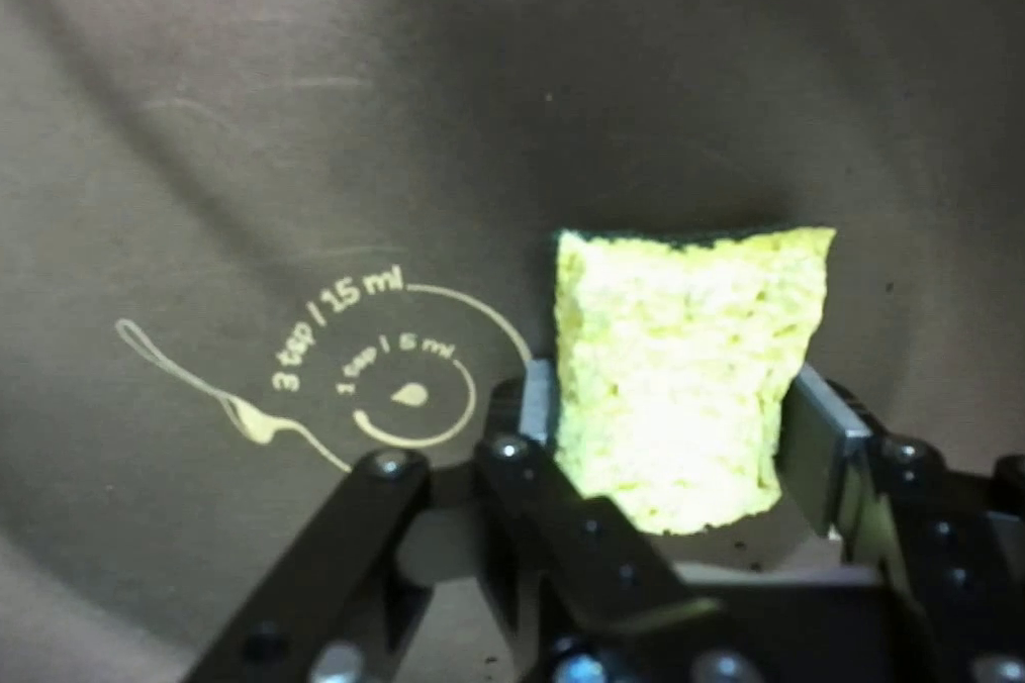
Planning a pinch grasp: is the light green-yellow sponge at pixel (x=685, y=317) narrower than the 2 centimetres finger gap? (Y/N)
N
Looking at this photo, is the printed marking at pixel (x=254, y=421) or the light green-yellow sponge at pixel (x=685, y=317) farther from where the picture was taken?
the printed marking
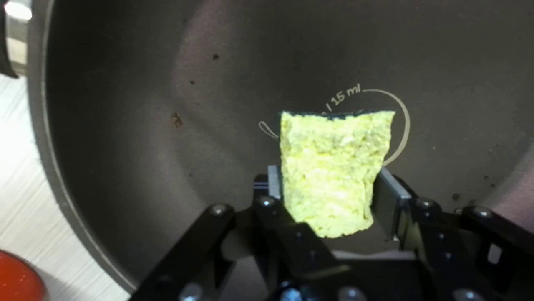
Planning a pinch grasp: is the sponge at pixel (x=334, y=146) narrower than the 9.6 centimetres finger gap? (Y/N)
Y
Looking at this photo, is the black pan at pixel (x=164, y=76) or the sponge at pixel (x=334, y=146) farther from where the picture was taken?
the black pan
